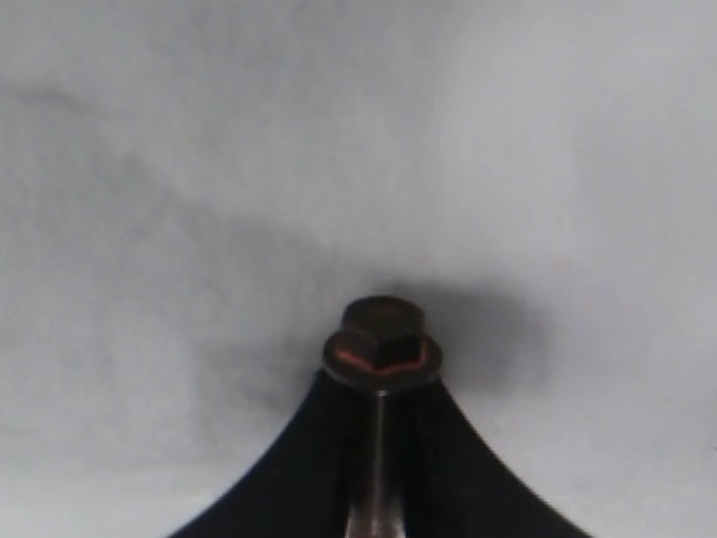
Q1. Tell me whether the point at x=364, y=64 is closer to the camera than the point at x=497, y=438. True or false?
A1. true

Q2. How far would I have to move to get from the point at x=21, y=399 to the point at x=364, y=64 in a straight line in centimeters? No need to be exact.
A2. 8 cm

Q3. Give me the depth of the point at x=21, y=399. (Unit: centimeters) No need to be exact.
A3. 11 cm

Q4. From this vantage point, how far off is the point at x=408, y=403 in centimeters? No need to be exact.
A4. 10 cm

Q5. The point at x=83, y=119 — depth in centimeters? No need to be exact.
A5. 9 cm

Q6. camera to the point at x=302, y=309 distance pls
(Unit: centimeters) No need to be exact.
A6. 10 cm

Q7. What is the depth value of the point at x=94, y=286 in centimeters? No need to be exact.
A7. 10 cm

